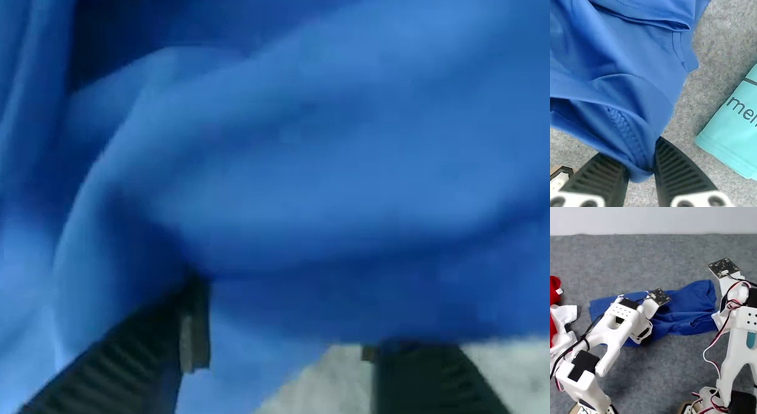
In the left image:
distance from camera to the spot at pixel 135,207? [inches] A rough figure will do.
=> 5 inches
Tell me the distance between the camera and the spot at pixel 230,283. [inches] A rough figure will do.
=> 5 inches
Estimate the distance that separates the spot at pixel 122,215 and the spot at pixel 384,282. [inches] A rough figure will do.
=> 2 inches
